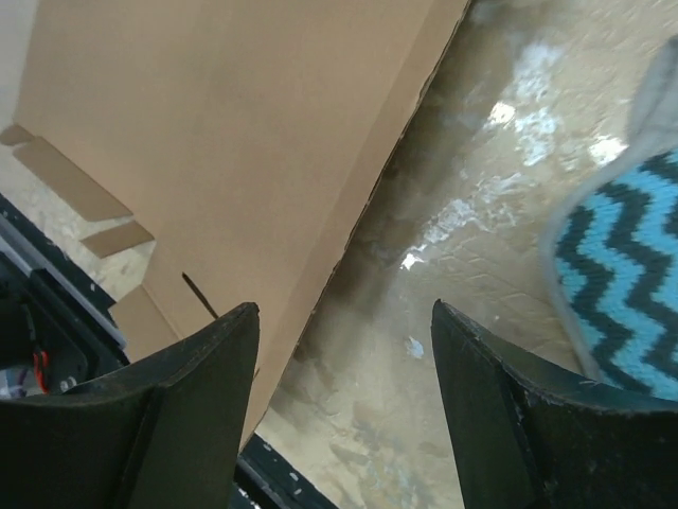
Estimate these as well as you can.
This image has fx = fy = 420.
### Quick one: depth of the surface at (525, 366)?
Approx. 8.7cm

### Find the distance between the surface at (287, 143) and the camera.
Approx. 22.4cm

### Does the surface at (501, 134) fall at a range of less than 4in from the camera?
No

